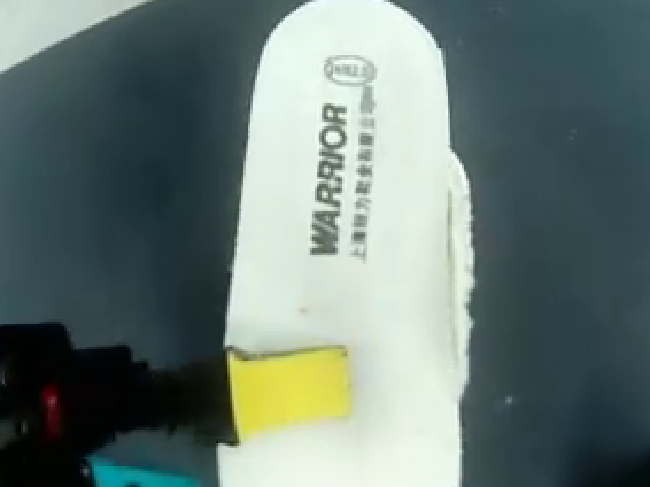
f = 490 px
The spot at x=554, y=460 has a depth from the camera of 294mm.
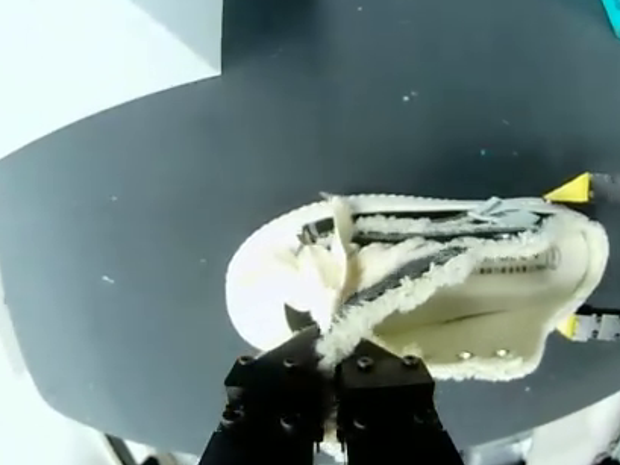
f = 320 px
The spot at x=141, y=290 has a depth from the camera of 251mm.
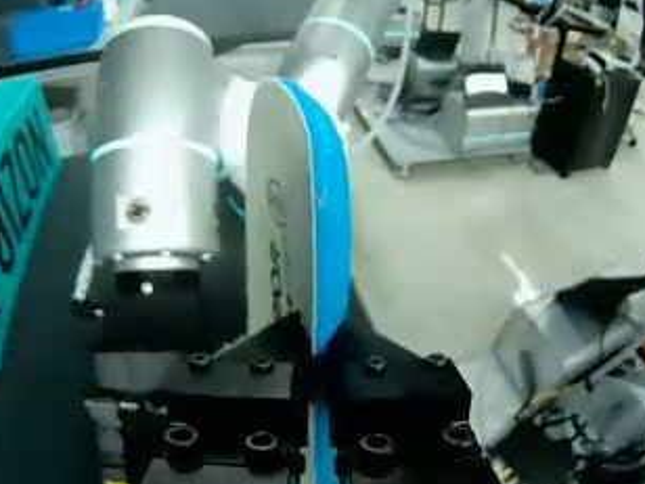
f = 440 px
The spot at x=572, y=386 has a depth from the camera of 880mm.
